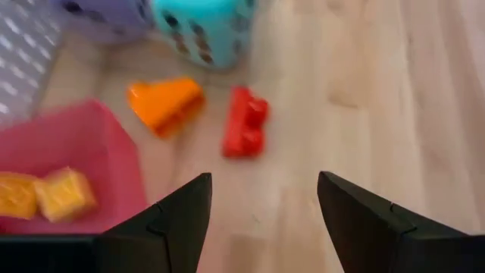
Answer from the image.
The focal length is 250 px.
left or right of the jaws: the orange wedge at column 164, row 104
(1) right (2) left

(2) left

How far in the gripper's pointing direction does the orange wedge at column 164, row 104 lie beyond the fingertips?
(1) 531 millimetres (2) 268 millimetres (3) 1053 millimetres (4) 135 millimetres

(4) 135 millimetres

